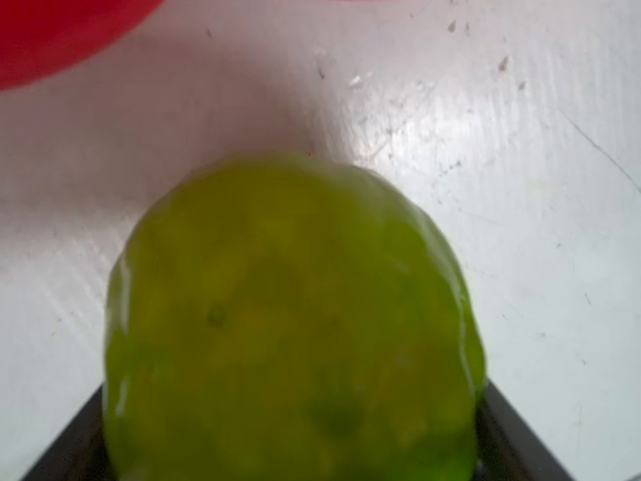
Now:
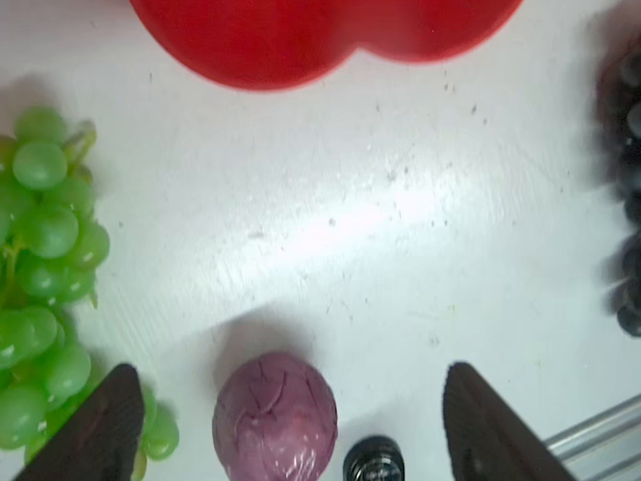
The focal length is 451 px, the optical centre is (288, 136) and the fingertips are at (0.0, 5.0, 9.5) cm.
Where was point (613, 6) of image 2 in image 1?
out of view
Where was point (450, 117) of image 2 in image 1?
[458, 75]
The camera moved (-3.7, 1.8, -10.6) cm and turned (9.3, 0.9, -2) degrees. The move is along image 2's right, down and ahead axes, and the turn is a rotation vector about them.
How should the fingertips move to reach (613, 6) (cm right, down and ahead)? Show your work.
Same point in image 1: out of view, so can't triangulate
Depth ~ 24.2 cm
Right of the camera ~ 17.5 cm
Down from the camera ~ -6.6 cm
From the fingertips = (right, down, depth) - fingertips = (17.5, -6.6, 24.2) - (0.0, 5.0, 9.5) = (17.5, -11.6, 14.7) cm
Between the fingers? no
